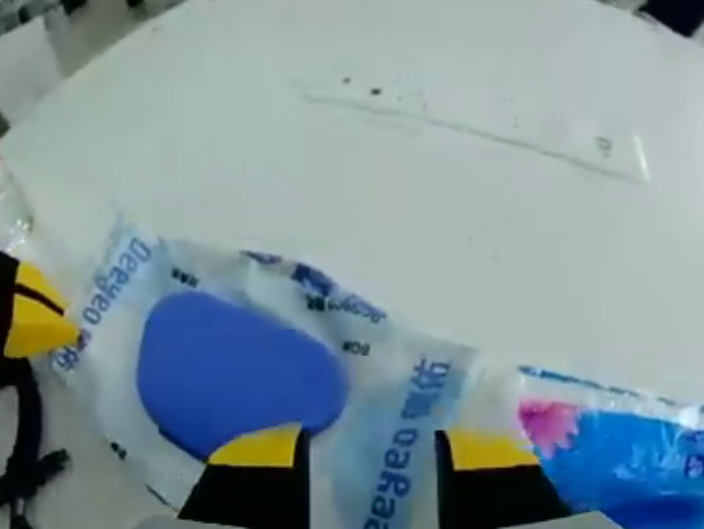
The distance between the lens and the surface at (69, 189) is 27.8 centimetres.
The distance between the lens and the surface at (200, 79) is 36.4 centimetres.
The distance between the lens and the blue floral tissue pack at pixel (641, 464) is 10.6 centimetres.
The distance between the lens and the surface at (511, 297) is 19.3 centimetres.
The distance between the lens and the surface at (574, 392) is 15.7 centimetres.
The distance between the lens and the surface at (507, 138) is 27.0 centimetres.
